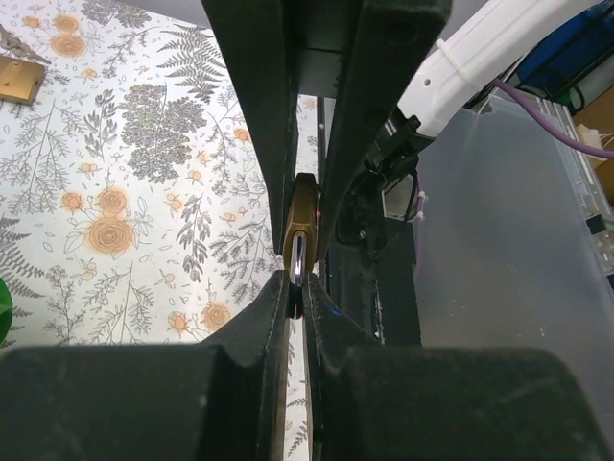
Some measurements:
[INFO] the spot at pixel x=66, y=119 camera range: 44 centimeters
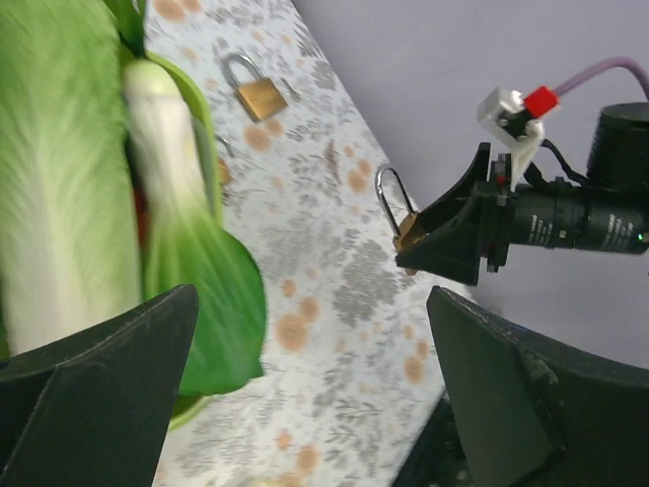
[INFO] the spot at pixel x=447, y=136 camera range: 68 centimeters
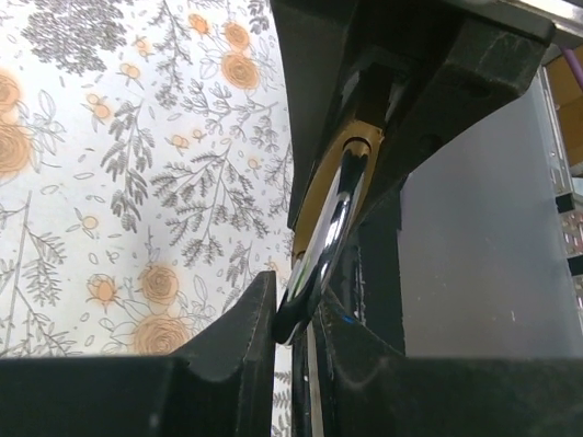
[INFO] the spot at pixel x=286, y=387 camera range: 34 centimeters
